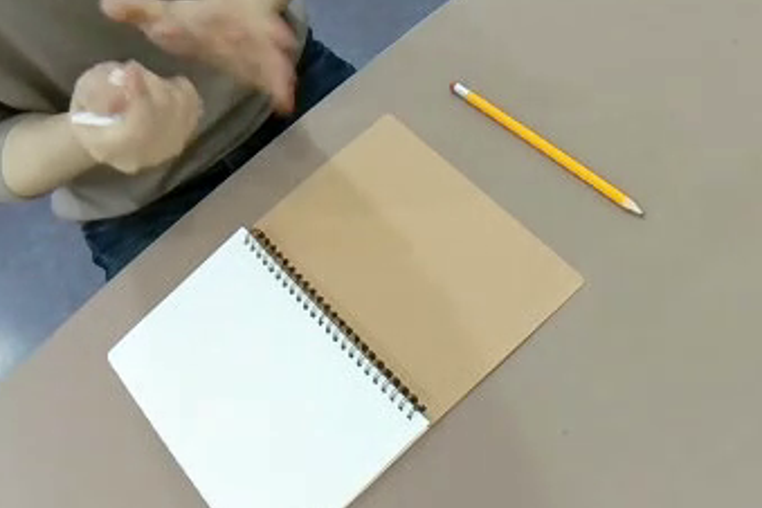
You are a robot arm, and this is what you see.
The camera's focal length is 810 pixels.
Shove the notebook located at column 347, row 318 toward the yellow pencil located at column 488, row 109: does it go right or left in this picture? -> right
Which side of the notebook located at column 347, row 318, left or right from the camera's view, is farther from the yellow pencil located at column 488, row 109 for a hand to reach in? -> left
In a top-to-bottom list of what's in the photo, would the yellow pencil located at column 488, row 109 be placed ahead of the notebook located at column 347, row 318? -> yes
